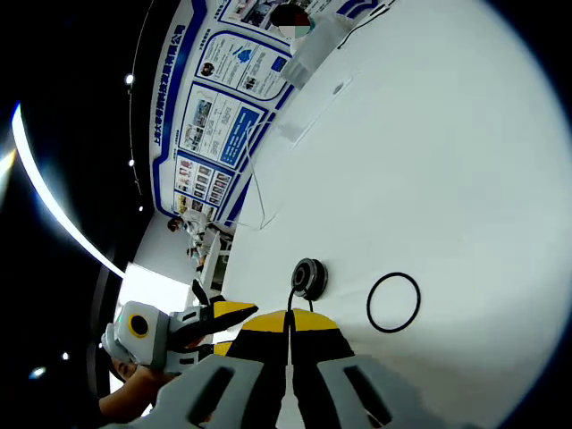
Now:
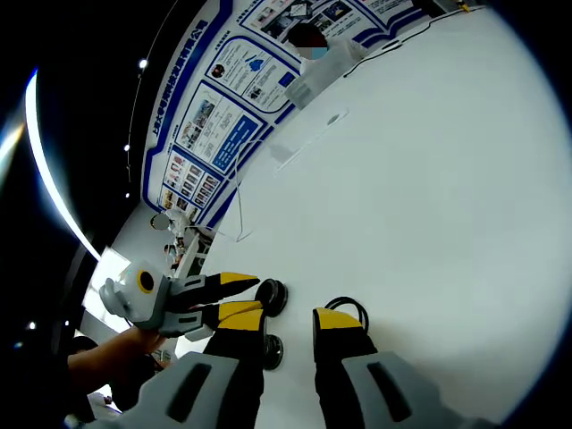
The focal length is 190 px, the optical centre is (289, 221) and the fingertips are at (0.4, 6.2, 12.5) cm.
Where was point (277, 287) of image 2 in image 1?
[315, 266]
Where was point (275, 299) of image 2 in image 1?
[315, 281]
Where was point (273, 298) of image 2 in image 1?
[312, 279]
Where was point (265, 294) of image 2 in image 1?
[303, 277]
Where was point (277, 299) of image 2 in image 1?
[317, 280]
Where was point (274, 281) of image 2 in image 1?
[311, 261]
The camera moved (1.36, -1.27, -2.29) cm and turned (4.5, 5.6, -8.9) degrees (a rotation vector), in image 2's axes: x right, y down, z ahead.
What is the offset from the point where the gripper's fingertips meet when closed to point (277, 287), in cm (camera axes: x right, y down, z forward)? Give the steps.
Match in image 1: (315, 266)
Lens distortion: too large to triangulate
Depth by eye ≈ 19.7 cm
Right of the camera ≈ -1.3 cm
Down from the camera ≈ 7.2 cm
Offset = (right, down, depth) - fingertips = (-1.3, 7.2, 19.7) - (0.4, 6.2, 12.5) = (-1.7, 1.0, 7.2) cm
If I closed now, would that point be between the fingertips? no
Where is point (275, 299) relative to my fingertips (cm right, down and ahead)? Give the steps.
Match in image 1: (315, 281)
Lens distortion: too large to triangulate
Depth by eye ≈ 19.0 cm
Right of the camera ≈ -1.5 cm
Down from the camera ≈ 8.4 cm
Offset = (right, down, depth) - fingertips = (-1.5, 8.4, 19.0) - (0.4, 6.2, 12.5) = (-1.9, 2.2, 6.5) cm
If I closed now, would that point be between the fingertips? no
